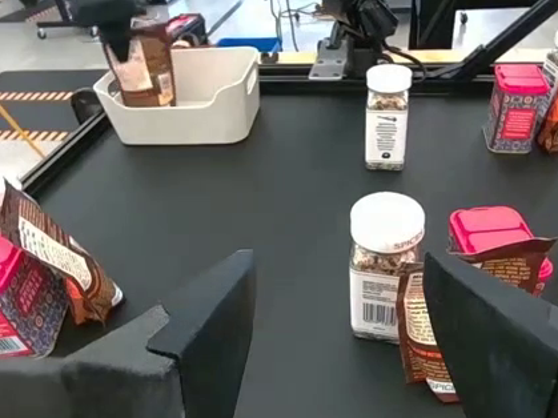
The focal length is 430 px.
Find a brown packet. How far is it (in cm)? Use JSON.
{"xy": [31, 229], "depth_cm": 30.1}
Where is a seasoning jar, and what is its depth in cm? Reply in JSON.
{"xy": [389, 216], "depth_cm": 26.5}
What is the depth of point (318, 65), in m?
0.686
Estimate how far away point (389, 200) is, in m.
0.275
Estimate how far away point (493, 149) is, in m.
0.496
